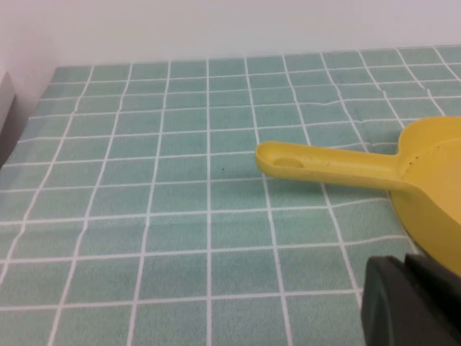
What distance separates the handle from the camera?
Answer:
That's 0.304 m.
Any idea how wide the handle is?
Answer:
That'd be about 0.024 m.
Guess the length of the handle.
Answer:
About 0.105 m, I think.
